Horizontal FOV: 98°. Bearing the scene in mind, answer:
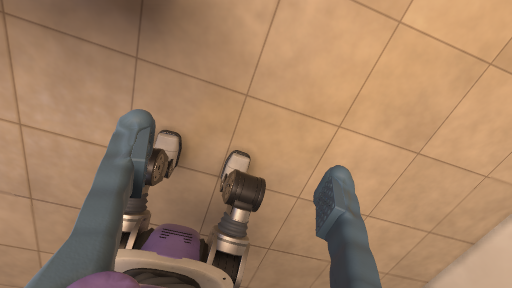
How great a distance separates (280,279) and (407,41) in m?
1.598

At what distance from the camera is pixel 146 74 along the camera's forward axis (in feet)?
2.958

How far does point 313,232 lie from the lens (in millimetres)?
1373

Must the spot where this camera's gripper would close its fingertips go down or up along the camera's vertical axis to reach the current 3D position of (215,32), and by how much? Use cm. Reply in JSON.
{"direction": "up", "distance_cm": 42.4}

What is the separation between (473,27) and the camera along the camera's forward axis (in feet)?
2.793

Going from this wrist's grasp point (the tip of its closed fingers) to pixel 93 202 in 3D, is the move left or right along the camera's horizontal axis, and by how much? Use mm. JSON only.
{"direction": "left", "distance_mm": 41}

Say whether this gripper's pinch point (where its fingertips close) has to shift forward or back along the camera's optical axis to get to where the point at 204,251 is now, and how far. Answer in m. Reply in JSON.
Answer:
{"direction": "forward", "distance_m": 0.561}

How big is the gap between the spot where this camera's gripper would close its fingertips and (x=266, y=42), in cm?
82.5

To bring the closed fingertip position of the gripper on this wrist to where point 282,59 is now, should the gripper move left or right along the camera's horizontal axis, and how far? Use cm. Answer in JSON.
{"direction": "right", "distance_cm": 11.3}

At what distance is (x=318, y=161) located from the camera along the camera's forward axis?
1125mm

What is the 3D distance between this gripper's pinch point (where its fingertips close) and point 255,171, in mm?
1017

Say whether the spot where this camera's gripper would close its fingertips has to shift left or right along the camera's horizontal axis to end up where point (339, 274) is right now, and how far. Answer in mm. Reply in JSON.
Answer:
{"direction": "right", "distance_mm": 40}

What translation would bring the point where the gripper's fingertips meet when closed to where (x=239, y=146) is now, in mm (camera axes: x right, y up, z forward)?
(-71, -3, 936)

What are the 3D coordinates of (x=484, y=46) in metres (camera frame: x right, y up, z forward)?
(0.900, 0.384, 0.885)

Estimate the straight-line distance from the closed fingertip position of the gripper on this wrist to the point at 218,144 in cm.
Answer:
94.3

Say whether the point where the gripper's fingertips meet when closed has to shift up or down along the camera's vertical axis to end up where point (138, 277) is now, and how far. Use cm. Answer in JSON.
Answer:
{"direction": "down", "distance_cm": 32.2}

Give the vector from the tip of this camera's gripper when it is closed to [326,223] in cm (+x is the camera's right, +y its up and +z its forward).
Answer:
(4.2, -3.0, -2.6)

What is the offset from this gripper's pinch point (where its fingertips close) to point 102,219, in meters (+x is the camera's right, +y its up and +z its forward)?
(-0.036, -0.013, -0.071)

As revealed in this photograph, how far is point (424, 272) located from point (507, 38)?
5.028ft

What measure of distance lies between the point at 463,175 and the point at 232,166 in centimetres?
122.1
